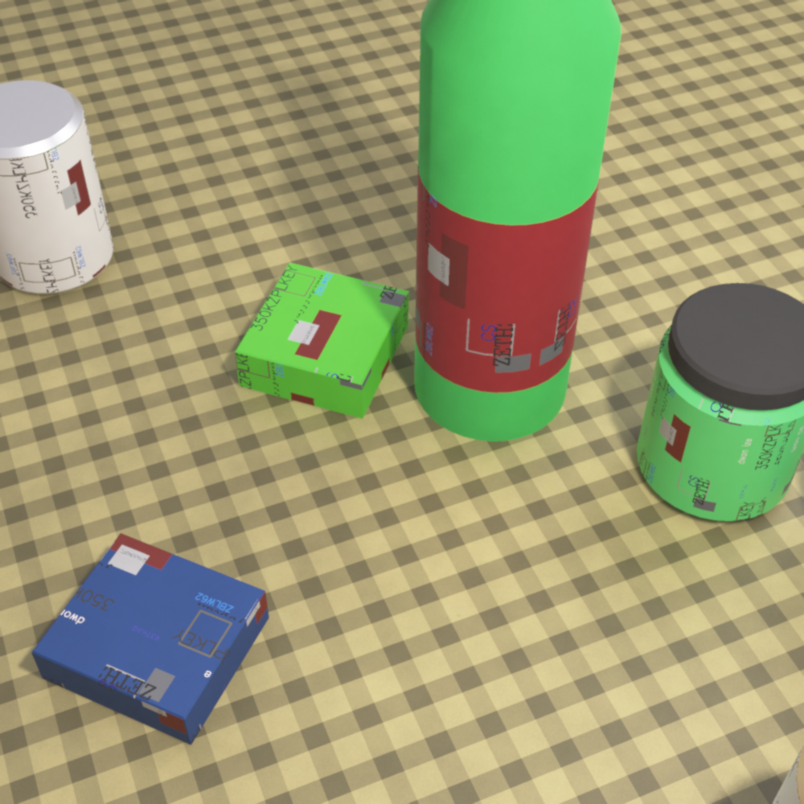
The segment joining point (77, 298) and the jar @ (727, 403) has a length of 40 centimetres.
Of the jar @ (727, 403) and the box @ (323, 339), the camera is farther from the box.
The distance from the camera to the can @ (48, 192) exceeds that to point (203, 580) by 11 centimetres.
